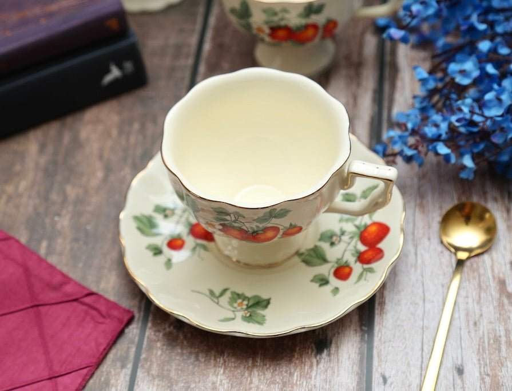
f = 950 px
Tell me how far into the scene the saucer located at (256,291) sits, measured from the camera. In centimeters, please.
around 46.4 centimeters
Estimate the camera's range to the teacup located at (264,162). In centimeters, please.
around 50.8 centimeters
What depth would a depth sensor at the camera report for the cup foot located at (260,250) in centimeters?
around 47.2 centimeters
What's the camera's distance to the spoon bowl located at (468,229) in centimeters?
around 49.0 centimeters
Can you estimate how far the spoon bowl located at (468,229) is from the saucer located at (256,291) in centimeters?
around 11.5 centimeters
